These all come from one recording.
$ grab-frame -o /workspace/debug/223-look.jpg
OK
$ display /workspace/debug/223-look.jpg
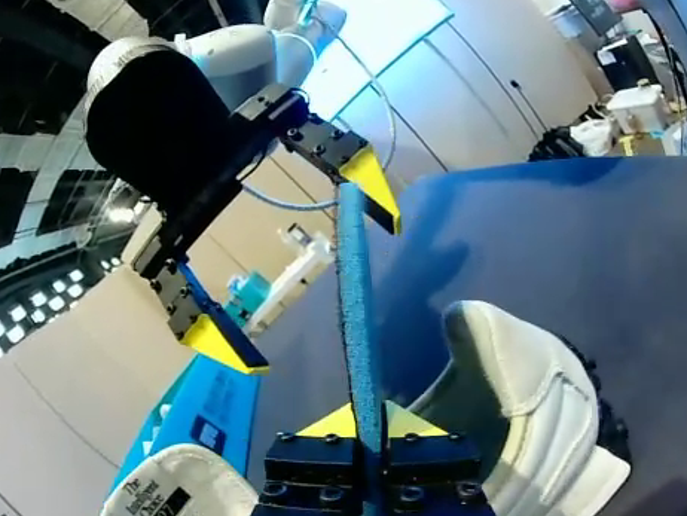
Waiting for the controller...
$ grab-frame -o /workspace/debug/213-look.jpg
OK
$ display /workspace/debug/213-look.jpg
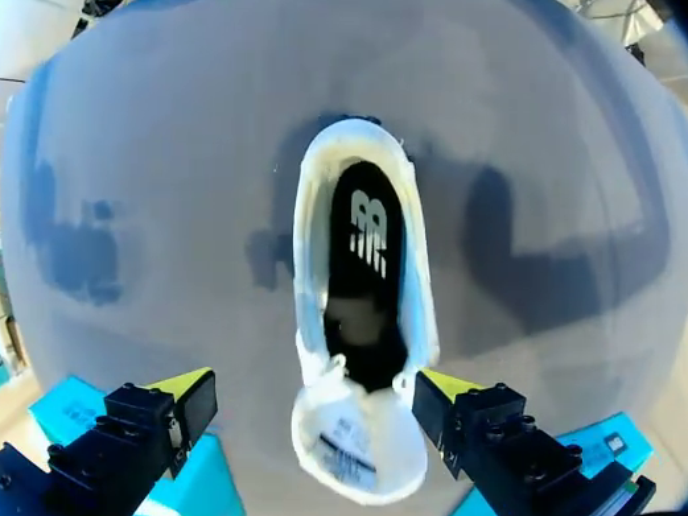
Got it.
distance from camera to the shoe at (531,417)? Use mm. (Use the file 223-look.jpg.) 76 millimetres
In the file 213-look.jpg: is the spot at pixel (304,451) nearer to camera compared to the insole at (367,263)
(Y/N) Y
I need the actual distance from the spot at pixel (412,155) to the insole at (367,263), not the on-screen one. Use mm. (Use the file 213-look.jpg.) 103 millimetres
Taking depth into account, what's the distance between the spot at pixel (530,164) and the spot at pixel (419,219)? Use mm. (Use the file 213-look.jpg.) 171 millimetres
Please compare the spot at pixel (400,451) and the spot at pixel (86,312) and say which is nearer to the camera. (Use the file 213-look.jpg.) the spot at pixel (400,451)
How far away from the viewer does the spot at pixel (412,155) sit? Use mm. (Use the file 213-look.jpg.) 221 millimetres
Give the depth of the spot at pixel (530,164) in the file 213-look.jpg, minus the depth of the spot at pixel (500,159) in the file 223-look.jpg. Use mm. -1799 millimetres
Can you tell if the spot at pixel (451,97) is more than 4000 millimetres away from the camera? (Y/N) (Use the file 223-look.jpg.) N
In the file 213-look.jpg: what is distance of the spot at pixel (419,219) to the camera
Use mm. 147 millimetres
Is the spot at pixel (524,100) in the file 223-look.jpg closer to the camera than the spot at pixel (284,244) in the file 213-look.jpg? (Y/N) N
